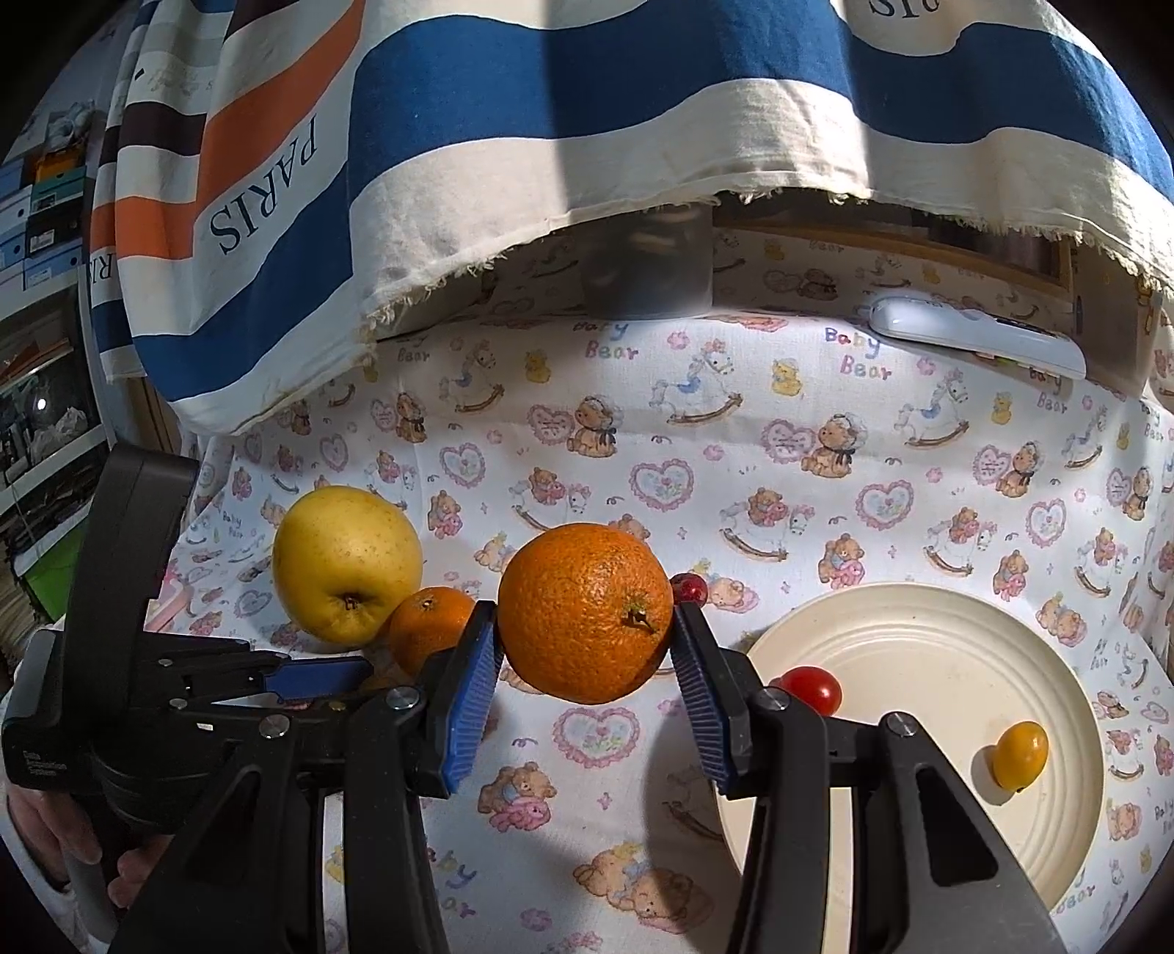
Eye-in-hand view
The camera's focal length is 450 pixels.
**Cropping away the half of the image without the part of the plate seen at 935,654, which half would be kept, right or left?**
right

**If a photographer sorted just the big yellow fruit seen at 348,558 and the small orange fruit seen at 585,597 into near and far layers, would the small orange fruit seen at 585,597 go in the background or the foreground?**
the foreground

